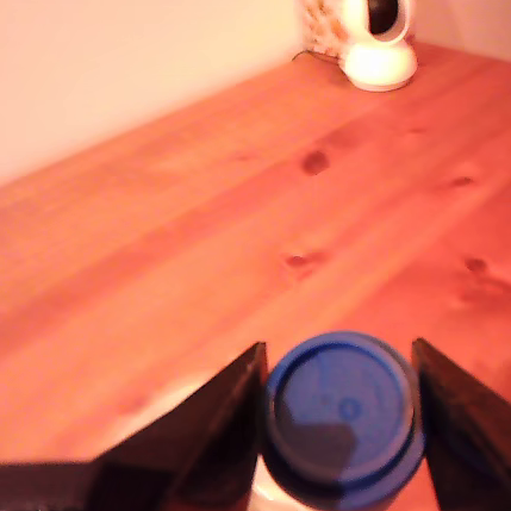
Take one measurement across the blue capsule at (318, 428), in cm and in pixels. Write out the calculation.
True span ≈ 3.4 cm
Edges: (257, 438), (421, 414)
Span in pixels = √((421 - 257)² + (438 - 414)²) = 166 px
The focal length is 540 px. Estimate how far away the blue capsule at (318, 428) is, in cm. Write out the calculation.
Depth = focal length × true span / span in pixels = 540 × 3.4 / 166 = 11.1 cm
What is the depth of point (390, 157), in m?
0.503
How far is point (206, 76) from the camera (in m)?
0.648
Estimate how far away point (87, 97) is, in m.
0.554
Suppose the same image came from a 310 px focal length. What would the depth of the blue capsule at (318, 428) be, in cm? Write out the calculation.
Depth = focal length × true span / span in pixels = 310 × 3.4 / 166 = 6.3 cm
